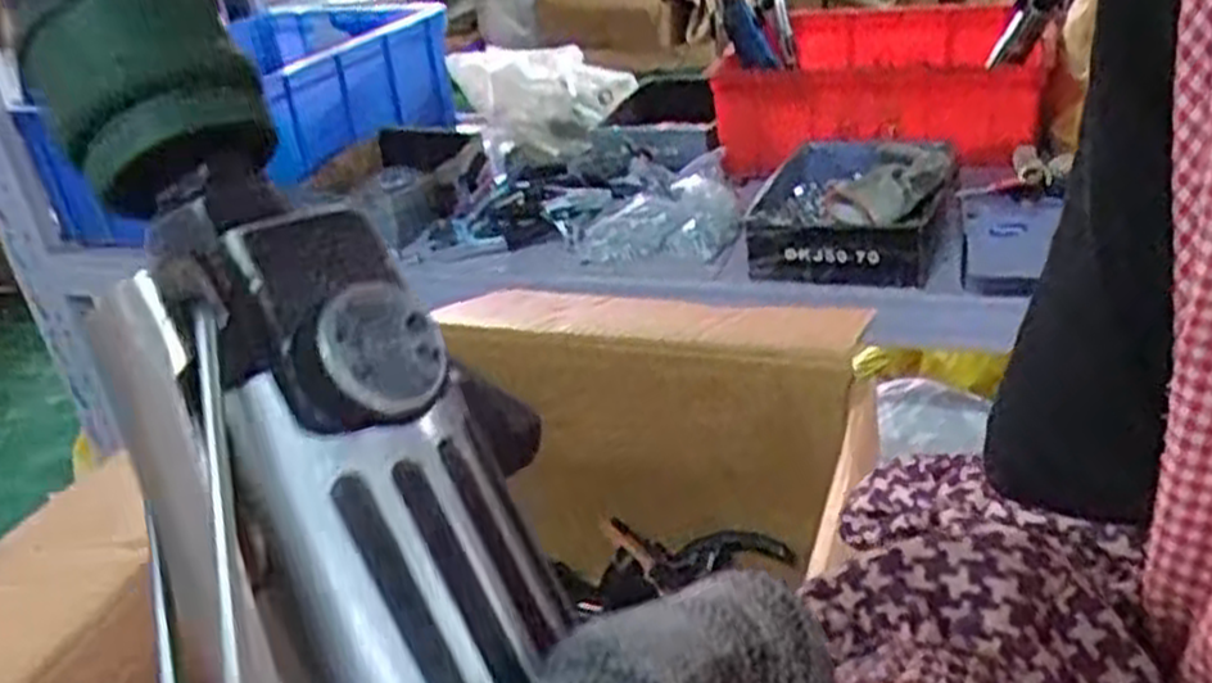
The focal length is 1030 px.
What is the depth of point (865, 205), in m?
1.09
